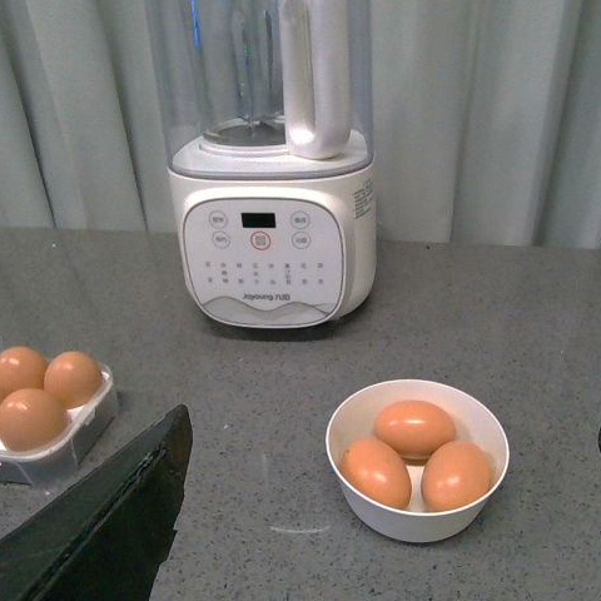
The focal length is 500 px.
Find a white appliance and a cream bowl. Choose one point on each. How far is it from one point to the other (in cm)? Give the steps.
White appliance: pixel (272, 238), depth ≈ 44.1 cm
Cream bowl: pixel (418, 515), depth ≈ 28.5 cm
Difference in the image plane ≈ 20.9 cm
Depth difference = 44.1 - 28.5 = 15.6 cm
Straight-line distance = √(difference in the image plane² + depth difference²) = √(20.9² + 15.6²) = 26.1 cm
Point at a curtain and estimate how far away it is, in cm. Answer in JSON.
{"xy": [544, 113], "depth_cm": 63.3}
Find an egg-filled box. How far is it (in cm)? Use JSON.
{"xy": [31, 433], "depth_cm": 33.9}
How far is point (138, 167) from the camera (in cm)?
71.9
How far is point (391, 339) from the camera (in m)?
0.508
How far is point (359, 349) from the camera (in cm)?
49.3
